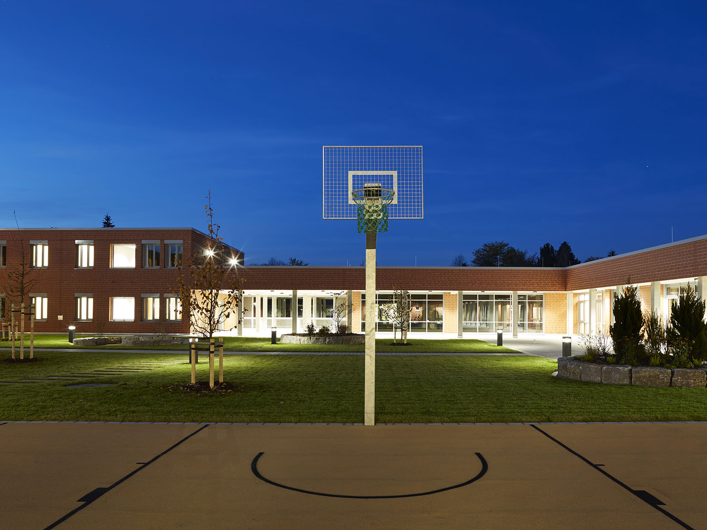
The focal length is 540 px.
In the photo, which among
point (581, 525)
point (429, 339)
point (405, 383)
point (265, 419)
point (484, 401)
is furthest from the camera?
point (429, 339)

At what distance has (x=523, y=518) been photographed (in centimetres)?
439

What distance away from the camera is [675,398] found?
986cm

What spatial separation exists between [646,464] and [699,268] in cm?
1747

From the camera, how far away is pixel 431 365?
52.1ft

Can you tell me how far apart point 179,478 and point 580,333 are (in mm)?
30464

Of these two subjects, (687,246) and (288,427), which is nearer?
(288,427)

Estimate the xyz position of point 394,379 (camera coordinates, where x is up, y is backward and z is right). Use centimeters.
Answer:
(-267, -1247, 94)

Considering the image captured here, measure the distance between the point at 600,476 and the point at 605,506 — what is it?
0.83 metres

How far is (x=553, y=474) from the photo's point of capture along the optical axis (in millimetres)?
5470

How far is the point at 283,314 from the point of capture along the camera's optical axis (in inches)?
1422

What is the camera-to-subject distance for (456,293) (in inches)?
1315

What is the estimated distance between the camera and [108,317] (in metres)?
32.4

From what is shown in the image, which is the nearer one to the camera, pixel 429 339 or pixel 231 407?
pixel 231 407

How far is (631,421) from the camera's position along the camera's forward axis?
8040 millimetres

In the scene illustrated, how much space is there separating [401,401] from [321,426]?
7.92 feet

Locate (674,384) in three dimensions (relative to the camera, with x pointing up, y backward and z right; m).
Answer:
(-2.53, -11.23, 6.77)

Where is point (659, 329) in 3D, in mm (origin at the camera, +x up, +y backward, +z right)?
(-1521, -12572, 7220)

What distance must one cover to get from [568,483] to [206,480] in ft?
11.6

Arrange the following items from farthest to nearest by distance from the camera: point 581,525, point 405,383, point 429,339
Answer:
point 429,339
point 405,383
point 581,525

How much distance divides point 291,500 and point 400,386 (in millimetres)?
6883

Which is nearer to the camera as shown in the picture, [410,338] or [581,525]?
[581,525]

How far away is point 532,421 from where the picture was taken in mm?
7966
